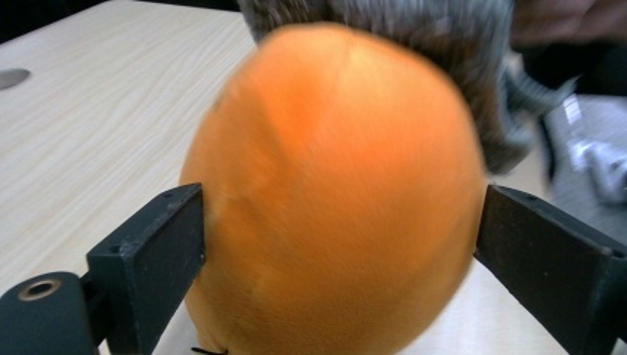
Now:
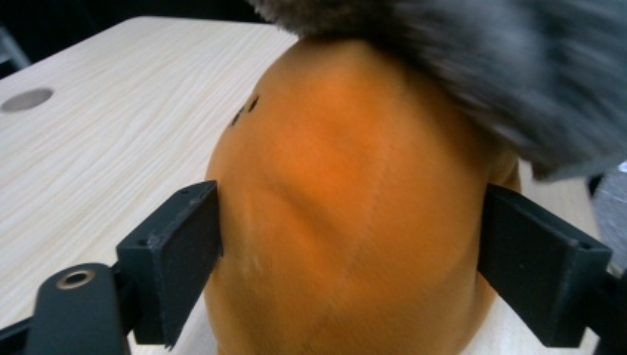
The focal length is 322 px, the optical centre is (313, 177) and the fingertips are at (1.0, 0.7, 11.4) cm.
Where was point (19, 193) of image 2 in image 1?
[4, 173]
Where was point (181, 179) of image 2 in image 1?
[172, 162]
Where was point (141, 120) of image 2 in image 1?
[127, 104]
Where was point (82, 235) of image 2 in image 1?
[73, 215]
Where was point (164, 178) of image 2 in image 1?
[156, 160]
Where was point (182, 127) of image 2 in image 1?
[171, 112]
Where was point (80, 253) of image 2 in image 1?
[72, 232]
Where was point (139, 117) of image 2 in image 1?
[125, 101]
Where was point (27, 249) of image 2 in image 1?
[16, 228]
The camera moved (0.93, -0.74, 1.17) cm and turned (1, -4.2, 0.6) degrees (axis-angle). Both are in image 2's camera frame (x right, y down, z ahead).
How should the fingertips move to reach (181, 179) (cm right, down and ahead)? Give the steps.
Same point in image 1: (172, 162)
Lens distortion: small
Corrected for the turn = (172, 162) rotated by (-1, 4.2, -0.6) degrees = (199, 169)
Parallax in x = 199 - 181 = 18 px
Pixels from centre = 199 - 313 = -114 px
Depth = (focal length × move right - pixels from centre × move ahead) / parallax = (322 × 0.93 - (-114) × 1.17) / 18 = (299.46 - (-133.38)) / 18 = 432.84 / 18 = 24.0 cm
Right of the camera = (x - centre x) × depth / focal length = (181 - 313) × 24.0 / 322 = -9.8 cm
Down from the camera = (y - centre y) × depth / focal length = (179 - 177) × 24.0 / 322 = 0.1 cm
From the fingertips = (right, down, depth) - fingertips = (-9.8, 0.1, 24.0) - (1.0, 0.7, 11.4) = (-10.8, -0.6, 12.6) cm
If I closed now, would that point be between the fingertips? no
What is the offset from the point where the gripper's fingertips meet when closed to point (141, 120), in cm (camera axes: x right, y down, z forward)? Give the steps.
Same point in image 1: (127, 104)
Lens distortion: small
Corrected for the turn = (127, 104) rotated by (-1, 4.2, -0.6) degrees = (157, 114)
Parallax in x = 157 - 141 = 16 px
Pixels from centre = 157 - 313 = -156 px
Depth = (focal length × move right - pixels from centre × move ahead) / parallax = (322 × 0.93 - (-156) × 1.17) / 16 = (299.46 - (-182.52)) / 16 = 481.98 / 16 = 30.1 cm
Right of the camera = (x - centre x) × depth / focal length = (141 - 313) × 30.1 / 322 = -16.1 cm
Down from the camera = (y - centre y) × depth / focal length = (120 - 177) × 30.1 / 322 = -5.3 cm
From the fingertips = (right, down, depth) - fingertips = (-16.1, -5.3, 30.1) - (1.0, 0.7, 11.4) = (-17.1, -6.0, 18.7) cm
If I closed now, would that point be between the fingertips? no
